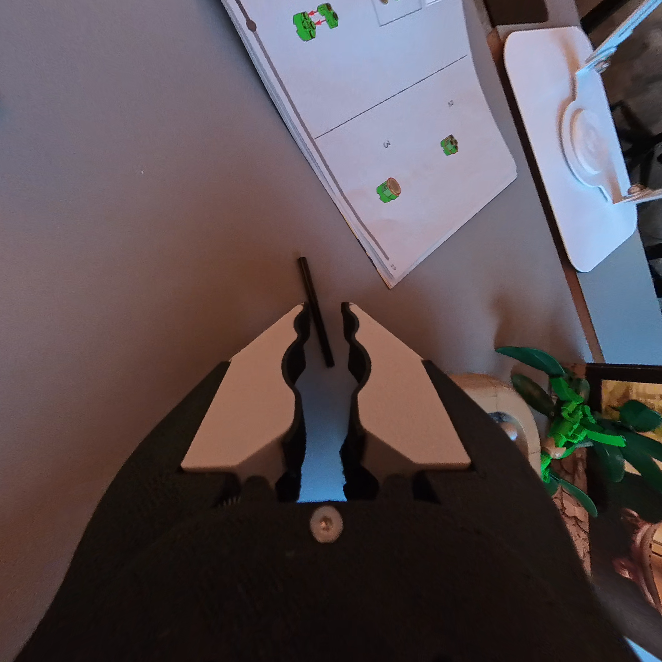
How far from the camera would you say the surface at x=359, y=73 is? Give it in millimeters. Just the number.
170
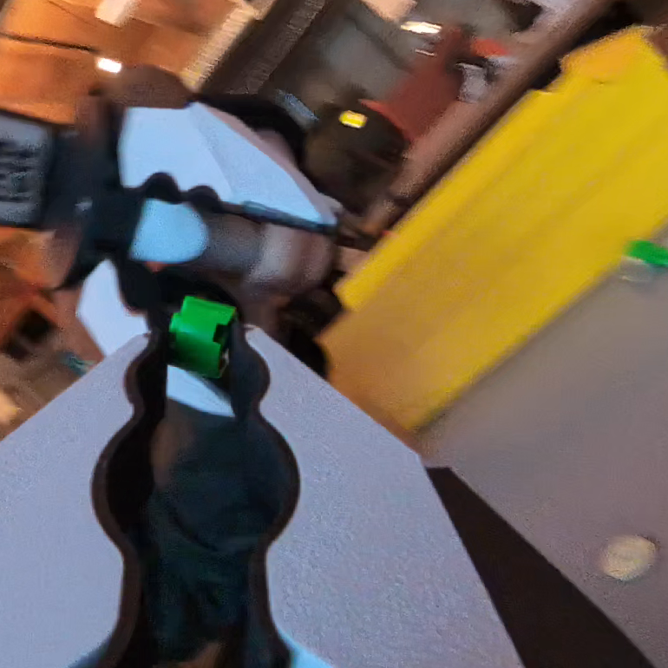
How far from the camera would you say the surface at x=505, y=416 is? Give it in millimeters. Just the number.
444
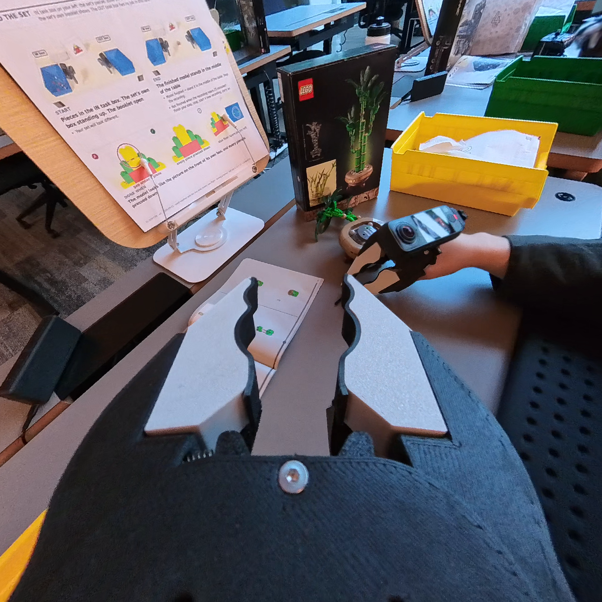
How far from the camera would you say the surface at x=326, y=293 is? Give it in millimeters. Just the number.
457
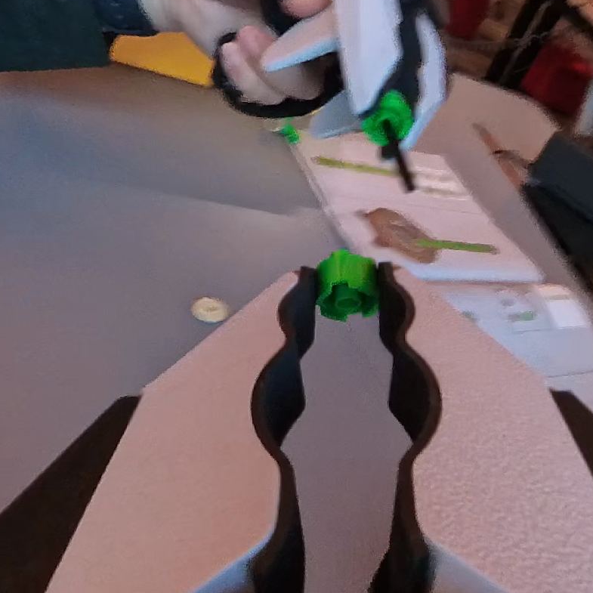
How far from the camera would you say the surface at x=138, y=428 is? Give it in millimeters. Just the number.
91
